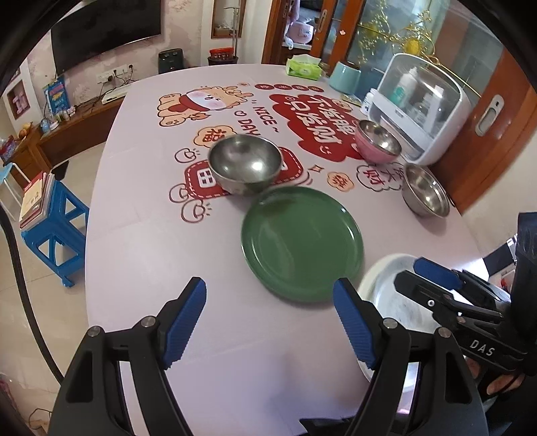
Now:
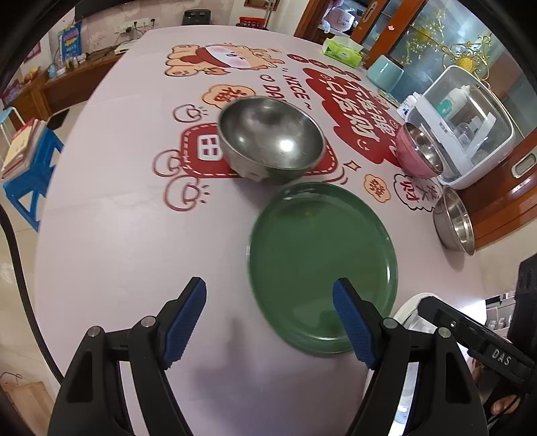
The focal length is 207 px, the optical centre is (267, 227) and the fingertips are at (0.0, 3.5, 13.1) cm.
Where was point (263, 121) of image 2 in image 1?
[239, 152]
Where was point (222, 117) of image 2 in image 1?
[210, 156]
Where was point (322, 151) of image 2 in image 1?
[281, 164]
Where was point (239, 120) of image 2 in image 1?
[222, 155]
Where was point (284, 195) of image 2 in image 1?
[259, 201]
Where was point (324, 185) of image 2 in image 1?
[290, 188]
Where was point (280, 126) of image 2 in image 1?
[250, 153]
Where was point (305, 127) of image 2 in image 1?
[268, 149]
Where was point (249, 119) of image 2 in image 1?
[228, 153]
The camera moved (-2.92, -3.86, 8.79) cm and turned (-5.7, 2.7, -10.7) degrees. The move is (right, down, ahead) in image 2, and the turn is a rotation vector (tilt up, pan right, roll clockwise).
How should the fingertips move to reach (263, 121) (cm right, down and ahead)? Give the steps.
Same point in image 1: (239, 152)
Lens distortion: too large to triangulate
Depth by eye ≈ 20.7 cm
Right of the camera ≈ -0.4 cm
Down from the camera ≈ -11.7 cm
From the fingertips = (right, down, depth) − fingertips = (-0.4, -11.7, 20.7) − (0.0, 3.5, 13.1) = (-0.4, -15.2, 7.6) cm
Between the fingers? no
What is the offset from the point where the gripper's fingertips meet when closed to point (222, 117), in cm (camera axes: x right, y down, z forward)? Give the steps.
Same point in image 1: (210, 156)
Lens distortion: too large to triangulate
Depth by eye ≈ 17.5 cm
Right of the camera ≈ -4.3 cm
Down from the camera ≈ -10.5 cm
From the fingertips = (right, down, depth) − fingertips = (-4.3, -10.5, 17.5) − (0.0, 3.5, 13.1) = (-4.3, -14.0, 4.4) cm
Between the fingers? no
